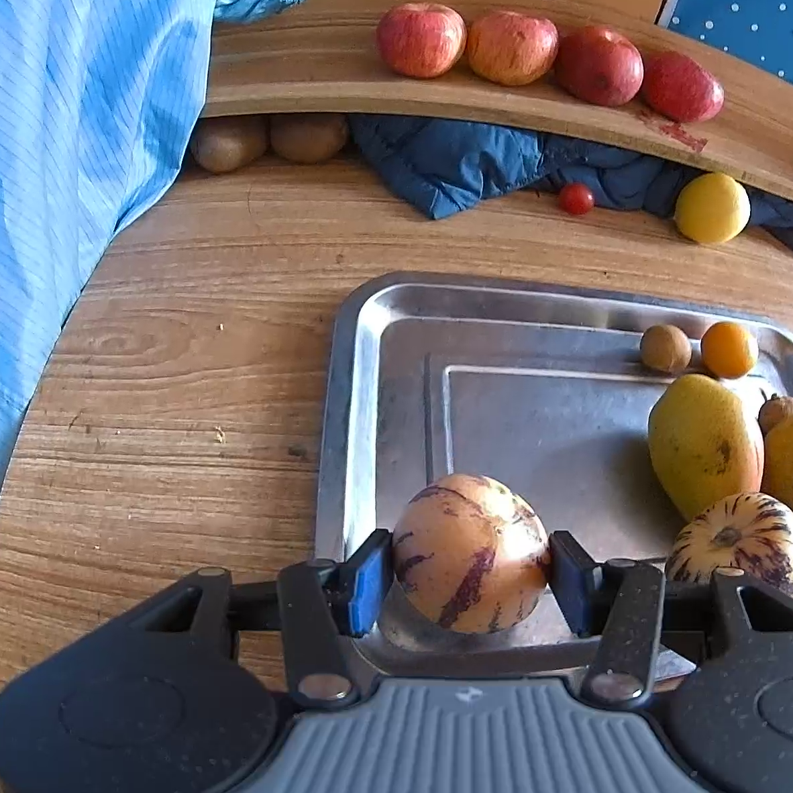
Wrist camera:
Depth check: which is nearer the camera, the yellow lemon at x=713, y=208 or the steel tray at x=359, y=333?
The steel tray

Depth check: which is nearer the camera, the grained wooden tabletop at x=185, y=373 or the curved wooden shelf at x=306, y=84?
The grained wooden tabletop

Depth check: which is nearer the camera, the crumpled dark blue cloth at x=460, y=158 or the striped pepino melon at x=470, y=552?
The striped pepino melon

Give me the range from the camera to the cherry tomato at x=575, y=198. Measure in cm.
About 32.1 cm

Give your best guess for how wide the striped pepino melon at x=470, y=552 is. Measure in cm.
About 4.3 cm

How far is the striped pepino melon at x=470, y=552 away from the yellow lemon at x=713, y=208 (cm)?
About 32.2 cm

